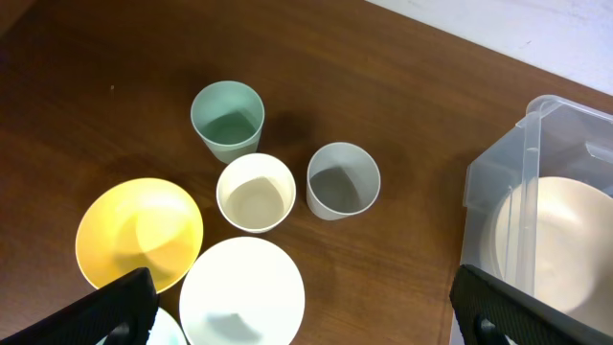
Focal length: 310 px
Question: The distance from the gripper fingertips to the container at (556, 145) is what? Answer in m.
Answer: 0.402m.

Question: Checking alignment with the cup at (226, 105): does the arm go left or right?
Answer: Left.

Question: How far ahead, along the approach direction, is the cup at (226, 105) from the gripper fingers? Answer in m.
Answer: 0.297m.

